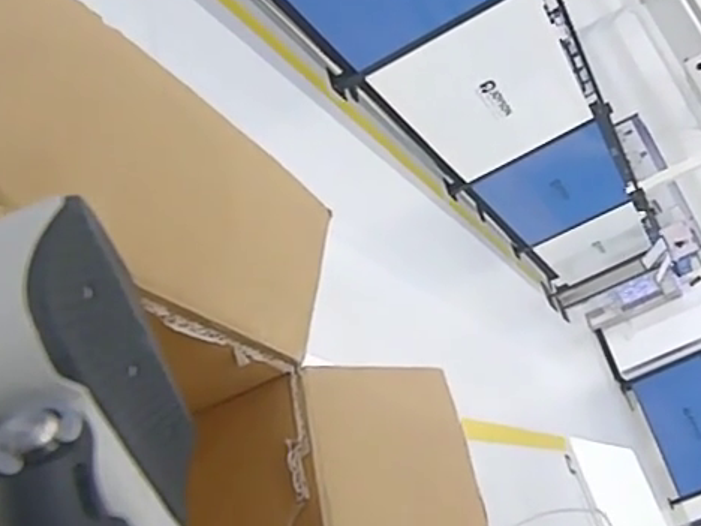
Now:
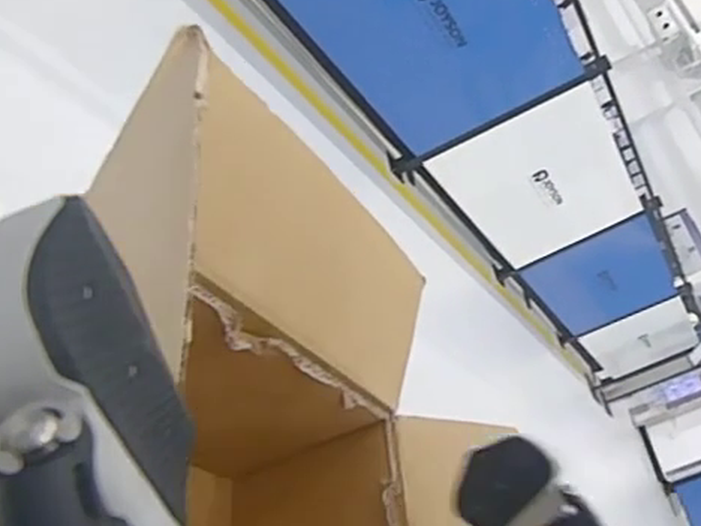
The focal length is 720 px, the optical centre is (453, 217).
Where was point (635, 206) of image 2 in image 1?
[585, 114]
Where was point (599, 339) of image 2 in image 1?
[554, 247]
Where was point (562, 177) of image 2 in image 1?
[510, 87]
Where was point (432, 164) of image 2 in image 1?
[374, 78]
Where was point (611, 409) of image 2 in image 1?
[568, 315]
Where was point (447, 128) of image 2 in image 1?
[388, 39]
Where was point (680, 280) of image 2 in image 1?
[632, 186]
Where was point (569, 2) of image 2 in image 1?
out of view
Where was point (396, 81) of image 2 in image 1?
out of view
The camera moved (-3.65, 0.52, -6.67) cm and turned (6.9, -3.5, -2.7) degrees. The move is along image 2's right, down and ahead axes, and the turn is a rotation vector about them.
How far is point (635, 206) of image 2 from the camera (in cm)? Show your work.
Same point in image 1: (585, 114)
Lens distortion: small
Without the rotation = (585, 114) rotated by (-6.9, 3.5, 2.7) degrees = (632, 208)
Disparity in x = 632 − 635 = -3 px, too small to triangulate
Depth ≈ 436.0 cm
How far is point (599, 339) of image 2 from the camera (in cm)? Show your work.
Same point in image 1: (554, 247)
Lens distortion: small
Without the rotation = (554, 247) rotated by (-6.9, 3.5, 2.7) degrees = (597, 341)
Disparity in x = 597 − 599 = -2 px, too small to triangulate
Depth ≈ 595.8 cm
